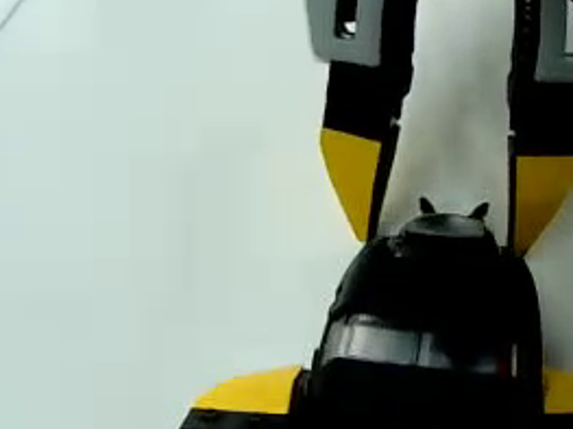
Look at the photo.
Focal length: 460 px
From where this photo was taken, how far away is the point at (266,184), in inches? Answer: approximately 8.0 in
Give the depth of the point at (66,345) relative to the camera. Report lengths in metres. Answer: approximately 0.194 m
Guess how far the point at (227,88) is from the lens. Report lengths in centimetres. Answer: approximately 23.5 cm
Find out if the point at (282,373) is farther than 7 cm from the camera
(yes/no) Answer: yes
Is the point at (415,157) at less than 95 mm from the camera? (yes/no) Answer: no
